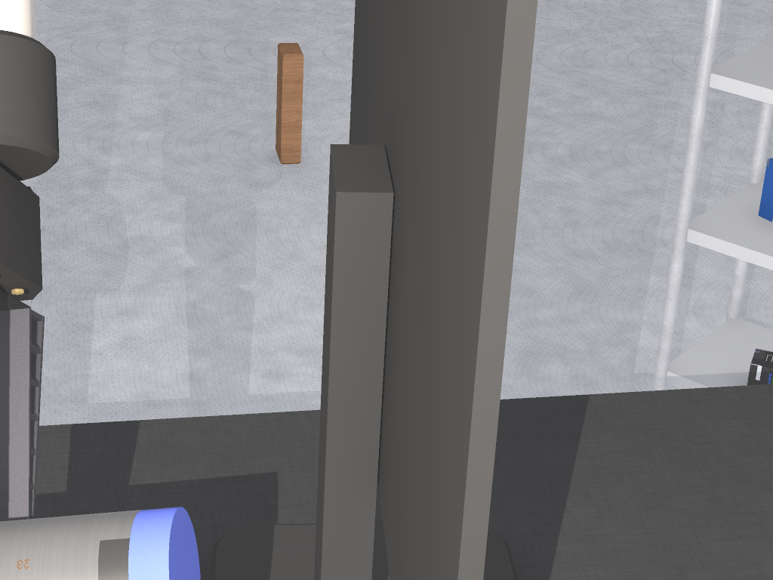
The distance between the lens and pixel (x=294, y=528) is 96 centimetres.
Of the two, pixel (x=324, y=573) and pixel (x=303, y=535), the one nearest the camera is pixel (x=324, y=573).
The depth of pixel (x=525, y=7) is 44 centimetres.
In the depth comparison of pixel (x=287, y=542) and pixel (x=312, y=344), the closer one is pixel (x=287, y=542).
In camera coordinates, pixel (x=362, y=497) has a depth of 80 centimetres.
